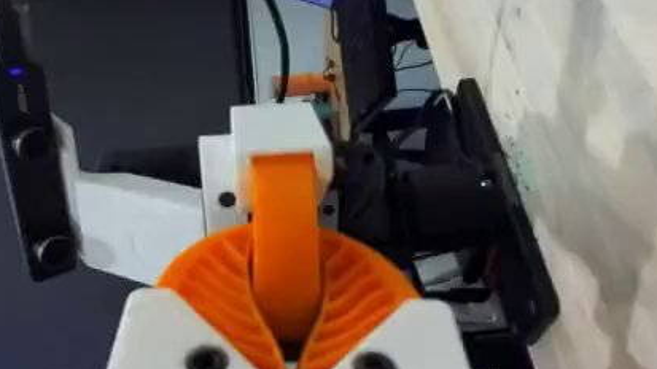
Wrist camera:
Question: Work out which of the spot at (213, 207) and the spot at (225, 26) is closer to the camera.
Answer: The spot at (213, 207)

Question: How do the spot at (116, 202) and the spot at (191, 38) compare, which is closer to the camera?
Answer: The spot at (116, 202)

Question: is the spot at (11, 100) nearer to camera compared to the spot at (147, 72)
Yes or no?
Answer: Yes

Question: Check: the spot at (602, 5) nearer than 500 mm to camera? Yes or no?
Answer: Yes

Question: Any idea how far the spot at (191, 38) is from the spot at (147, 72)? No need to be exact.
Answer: About 227 mm

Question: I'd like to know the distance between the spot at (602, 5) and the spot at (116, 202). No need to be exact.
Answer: About 254 mm

